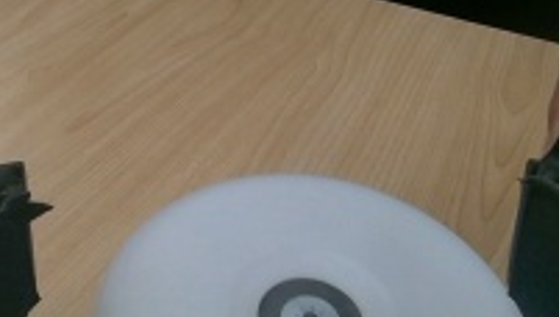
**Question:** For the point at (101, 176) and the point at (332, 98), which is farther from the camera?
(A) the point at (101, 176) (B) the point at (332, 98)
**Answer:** B

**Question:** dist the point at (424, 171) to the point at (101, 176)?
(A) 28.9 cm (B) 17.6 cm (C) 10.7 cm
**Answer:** B

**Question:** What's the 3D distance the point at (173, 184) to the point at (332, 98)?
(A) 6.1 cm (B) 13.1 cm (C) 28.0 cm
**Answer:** B

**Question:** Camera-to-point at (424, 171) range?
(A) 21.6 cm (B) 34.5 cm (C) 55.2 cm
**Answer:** B

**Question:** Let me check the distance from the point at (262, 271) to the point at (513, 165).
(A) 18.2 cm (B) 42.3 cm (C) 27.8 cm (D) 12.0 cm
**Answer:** C

